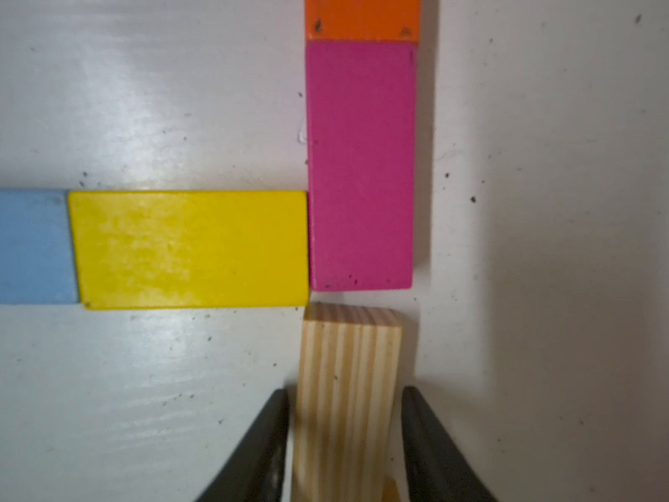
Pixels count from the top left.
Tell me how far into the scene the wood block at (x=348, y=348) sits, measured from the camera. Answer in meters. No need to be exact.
0.09m.
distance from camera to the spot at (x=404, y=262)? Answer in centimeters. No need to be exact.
8cm.
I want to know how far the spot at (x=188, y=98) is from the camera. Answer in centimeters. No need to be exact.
8cm.
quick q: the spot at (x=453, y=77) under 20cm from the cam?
Yes.
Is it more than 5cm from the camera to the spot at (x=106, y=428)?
Yes.
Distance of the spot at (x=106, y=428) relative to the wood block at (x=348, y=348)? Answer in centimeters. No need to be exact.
9cm.
